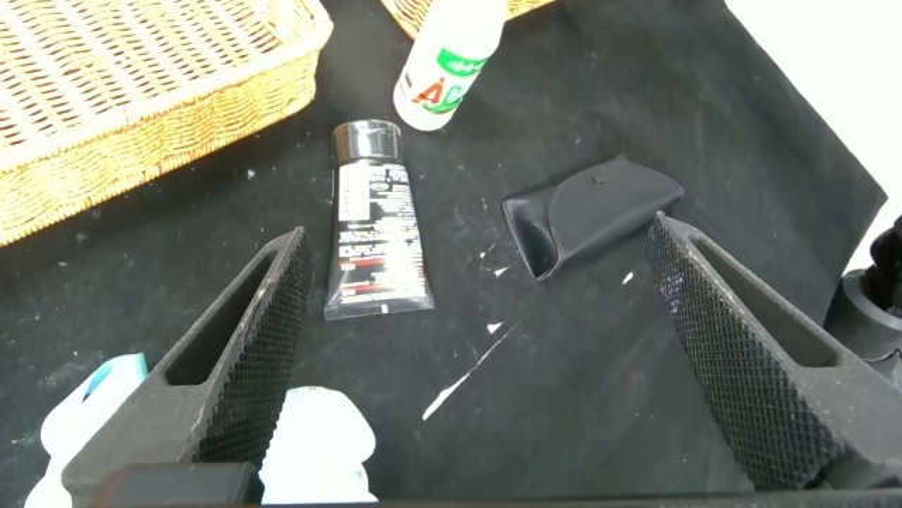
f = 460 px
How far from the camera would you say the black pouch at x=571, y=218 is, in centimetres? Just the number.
37.3
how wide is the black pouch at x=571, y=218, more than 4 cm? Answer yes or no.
Yes.
